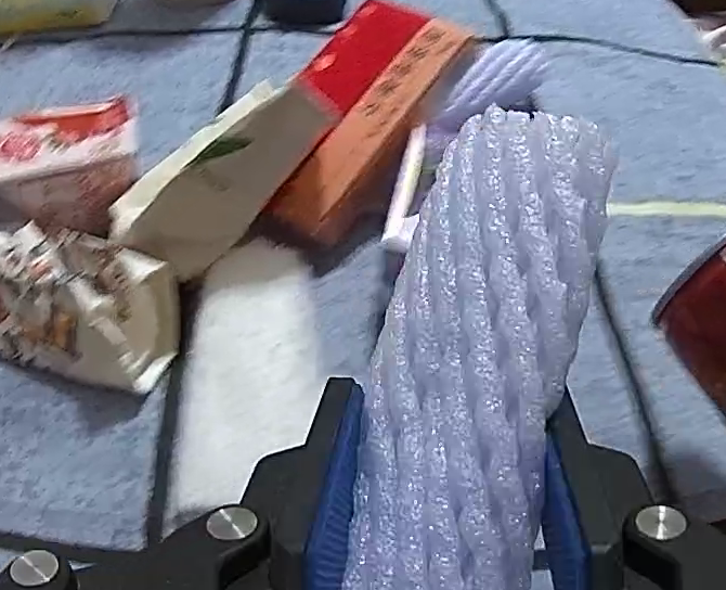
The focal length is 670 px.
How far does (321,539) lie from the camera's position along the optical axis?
0.08m

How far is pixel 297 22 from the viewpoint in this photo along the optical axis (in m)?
0.38

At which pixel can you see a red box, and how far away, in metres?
(380, 113), 0.252 metres

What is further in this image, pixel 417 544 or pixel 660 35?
pixel 660 35

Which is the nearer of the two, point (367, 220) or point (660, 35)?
point (367, 220)

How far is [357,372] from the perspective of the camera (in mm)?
220

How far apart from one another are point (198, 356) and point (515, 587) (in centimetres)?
13.4

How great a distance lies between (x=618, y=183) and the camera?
0.29 m

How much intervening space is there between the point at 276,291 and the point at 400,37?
0.12 metres

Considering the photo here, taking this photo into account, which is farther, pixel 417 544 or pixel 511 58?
pixel 511 58

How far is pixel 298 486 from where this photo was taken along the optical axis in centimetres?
8.9

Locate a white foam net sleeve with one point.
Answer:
[483,373]

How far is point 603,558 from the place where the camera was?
0.236 feet

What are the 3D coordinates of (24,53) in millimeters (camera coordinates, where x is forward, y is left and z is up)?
(353, 213, 140)

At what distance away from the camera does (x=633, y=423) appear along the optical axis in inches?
8.20

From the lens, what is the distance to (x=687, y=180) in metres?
0.29

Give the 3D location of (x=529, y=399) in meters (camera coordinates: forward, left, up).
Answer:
(0.097, -0.025, -0.016)

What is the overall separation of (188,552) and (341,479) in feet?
0.09

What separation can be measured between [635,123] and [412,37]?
0.456ft
